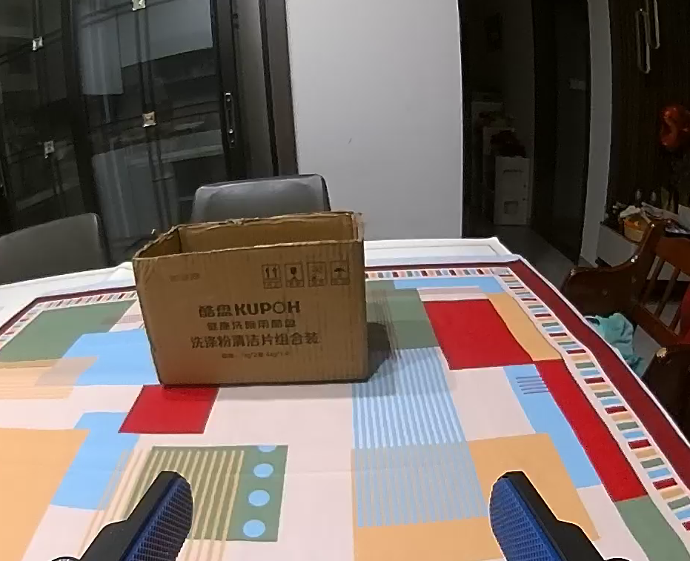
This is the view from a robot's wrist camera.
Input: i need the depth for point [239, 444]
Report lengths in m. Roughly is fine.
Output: Estimated at 0.39 m.
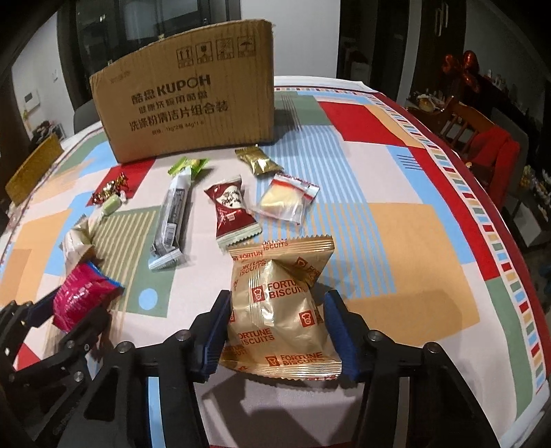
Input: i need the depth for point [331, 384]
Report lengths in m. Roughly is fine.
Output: Estimated at 0.10 m.
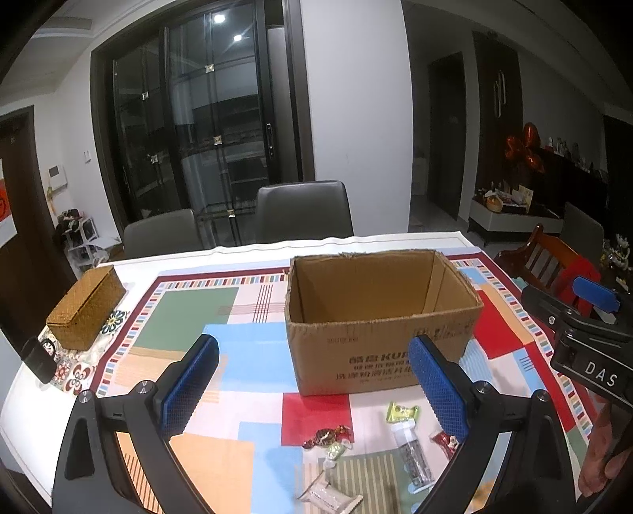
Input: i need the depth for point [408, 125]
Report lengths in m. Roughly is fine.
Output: Estimated at 1.16 m.
